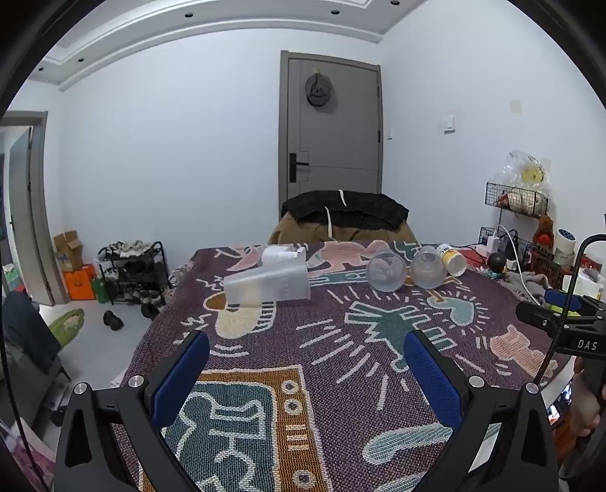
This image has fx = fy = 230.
* **closest to lens, the surface at (399, 207) or the surface at (425, 344):** the surface at (425, 344)
* **the surface at (330, 94) range from camera:** 144.0 cm
* **viewer distance to the surface at (225, 368):** 27.1 cm
* **measured depth of the surface at (130, 295):** 159.2 cm
* **camera depth of the surface at (429, 224):** 132.7 cm
* **the surface at (174, 327) observed depth:** 31.6 cm
* **spatial distance the surface at (330, 94) to the surface at (429, 224):** 120.8 cm
